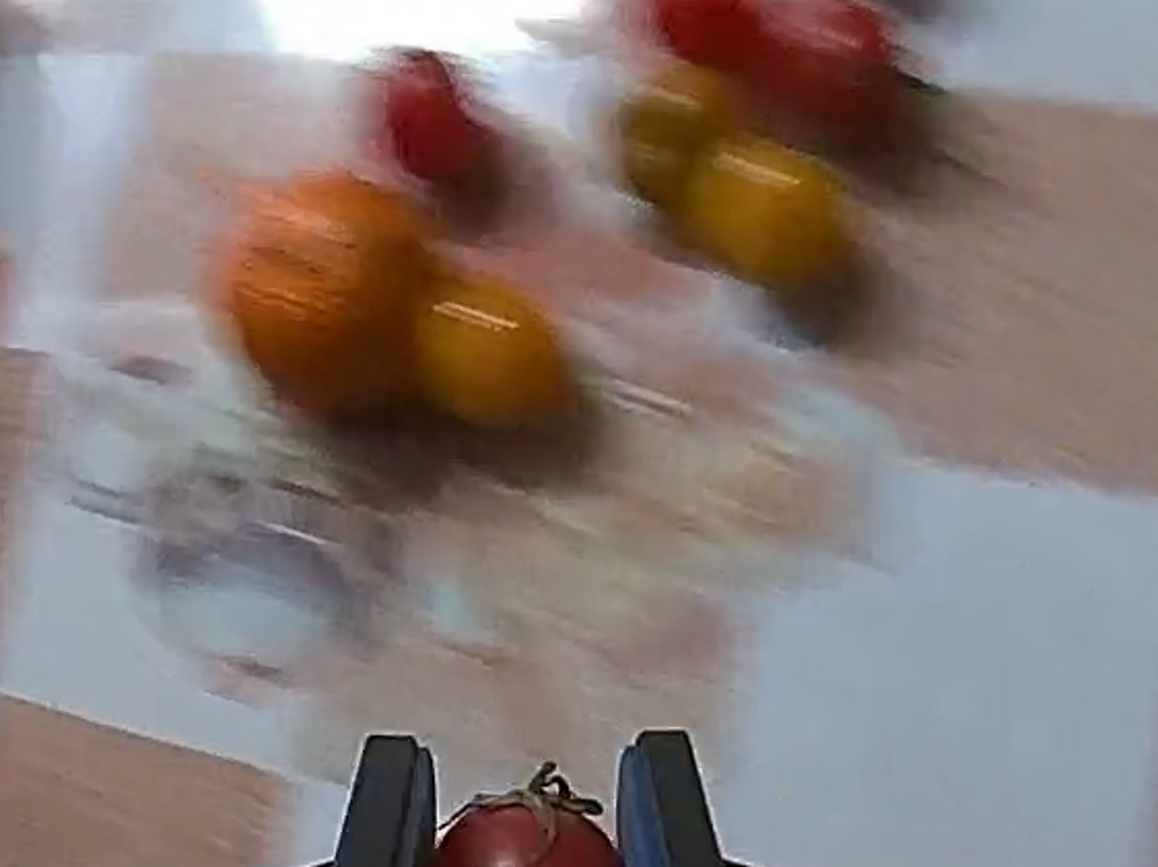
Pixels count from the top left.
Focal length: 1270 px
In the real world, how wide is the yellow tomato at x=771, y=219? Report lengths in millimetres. 26 millimetres
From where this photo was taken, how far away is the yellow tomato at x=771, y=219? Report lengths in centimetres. 17.8 centimetres
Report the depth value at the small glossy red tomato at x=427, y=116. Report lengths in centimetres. 19.8 centimetres
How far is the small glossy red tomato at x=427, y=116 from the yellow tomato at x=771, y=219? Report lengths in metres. 0.059 metres
